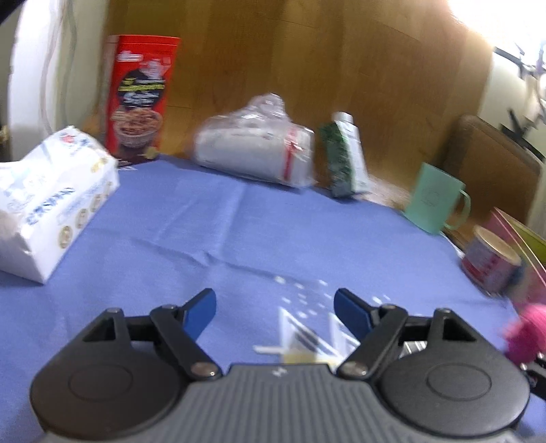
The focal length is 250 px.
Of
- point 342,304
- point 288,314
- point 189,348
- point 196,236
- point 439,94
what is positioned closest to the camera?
point 189,348

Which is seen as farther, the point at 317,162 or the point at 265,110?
the point at 317,162

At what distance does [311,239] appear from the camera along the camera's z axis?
251 millimetres

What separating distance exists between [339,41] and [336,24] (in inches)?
1.33

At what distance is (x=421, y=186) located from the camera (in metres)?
0.357

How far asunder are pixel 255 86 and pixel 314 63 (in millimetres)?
105

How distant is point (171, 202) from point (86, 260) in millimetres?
114

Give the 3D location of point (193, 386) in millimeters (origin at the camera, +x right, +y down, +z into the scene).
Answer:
(-21, 38, 52)

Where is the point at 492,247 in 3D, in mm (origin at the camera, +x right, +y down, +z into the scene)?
(264, 18, 233)

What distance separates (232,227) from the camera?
23.5 centimetres

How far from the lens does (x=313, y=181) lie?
0.357 metres

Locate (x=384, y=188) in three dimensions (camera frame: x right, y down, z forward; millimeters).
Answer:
(196, -84, 441)

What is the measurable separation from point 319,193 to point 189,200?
19.0 centimetres

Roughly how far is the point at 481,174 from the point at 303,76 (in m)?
0.397

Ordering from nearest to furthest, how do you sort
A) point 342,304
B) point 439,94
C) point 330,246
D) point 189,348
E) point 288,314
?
point 189,348, point 342,304, point 288,314, point 330,246, point 439,94

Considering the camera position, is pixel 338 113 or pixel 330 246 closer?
pixel 330 246

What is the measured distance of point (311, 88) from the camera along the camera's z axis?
36.8cm

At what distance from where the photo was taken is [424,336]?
8.4 cm

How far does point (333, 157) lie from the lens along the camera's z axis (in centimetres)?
36.9

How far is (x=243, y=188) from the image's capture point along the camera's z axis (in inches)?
12.25

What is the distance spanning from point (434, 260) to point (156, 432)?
0.322m

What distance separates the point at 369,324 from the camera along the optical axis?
0.096 m

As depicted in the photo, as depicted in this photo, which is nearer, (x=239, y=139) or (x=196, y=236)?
(x=196, y=236)
